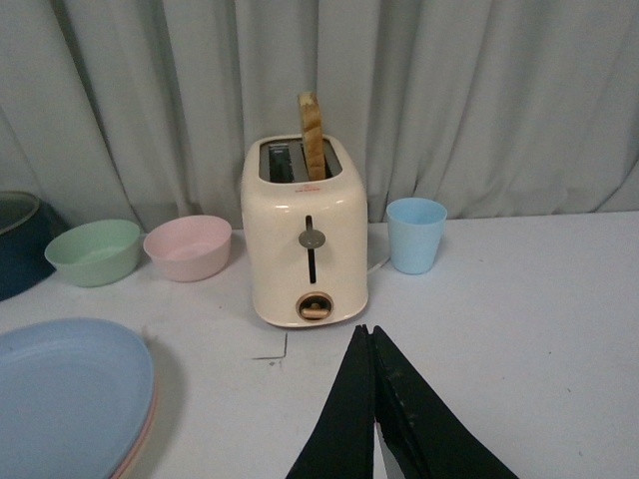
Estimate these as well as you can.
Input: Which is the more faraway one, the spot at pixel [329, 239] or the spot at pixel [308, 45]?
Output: When the spot at pixel [329, 239] and the spot at pixel [308, 45] are compared by camera distance, the farther is the spot at pixel [308, 45].
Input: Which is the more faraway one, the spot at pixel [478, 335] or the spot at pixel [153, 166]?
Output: When the spot at pixel [478, 335] and the spot at pixel [153, 166] are compared by camera distance, the farther is the spot at pixel [153, 166].
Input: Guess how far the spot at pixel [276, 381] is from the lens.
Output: The estimated depth of the spot at pixel [276, 381] from the camera is 0.39 meters.
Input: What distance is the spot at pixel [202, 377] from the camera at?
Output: The camera is separated from the spot at pixel [202, 377] by 0.39 meters.
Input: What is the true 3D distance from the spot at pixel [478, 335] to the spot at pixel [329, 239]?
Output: The vector from the spot at pixel [478, 335] to the spot at pixel [329, 239] has a length of 0.20 meters.
